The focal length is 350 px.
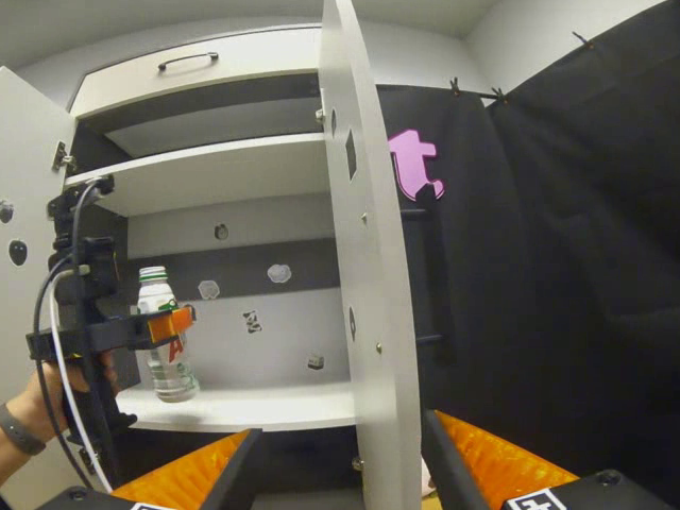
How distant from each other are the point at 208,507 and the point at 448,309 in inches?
38.10

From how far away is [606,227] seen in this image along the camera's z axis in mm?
780

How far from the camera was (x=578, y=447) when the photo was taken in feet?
2.48

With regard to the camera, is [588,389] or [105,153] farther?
[588,389]

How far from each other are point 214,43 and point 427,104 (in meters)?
0.86

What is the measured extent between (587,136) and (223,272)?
113.0 cm

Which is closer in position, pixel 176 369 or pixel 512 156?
pixel 176 369

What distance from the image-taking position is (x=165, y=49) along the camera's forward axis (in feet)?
1.63

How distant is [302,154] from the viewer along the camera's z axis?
528 millimetres

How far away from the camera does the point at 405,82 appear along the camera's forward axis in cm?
164.4

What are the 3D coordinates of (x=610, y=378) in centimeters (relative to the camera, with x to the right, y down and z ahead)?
(82.3, 39.9, 72.0)

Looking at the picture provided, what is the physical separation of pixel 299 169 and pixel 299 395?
1.545 feet

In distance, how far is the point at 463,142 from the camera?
1.07 m

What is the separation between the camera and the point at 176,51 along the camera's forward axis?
0.49 m

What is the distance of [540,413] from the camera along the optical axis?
0.90 meters

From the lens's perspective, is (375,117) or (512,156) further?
(512,156)

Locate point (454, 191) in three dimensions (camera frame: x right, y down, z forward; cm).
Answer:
(36.6, -23.5, 103.7)

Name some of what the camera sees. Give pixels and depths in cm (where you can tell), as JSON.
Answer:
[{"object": "bottle", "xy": [174, 377], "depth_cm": 37.7}, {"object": "cable", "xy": [63, 368]}, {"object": "handle", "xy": [194, 60], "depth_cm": 48.9}]
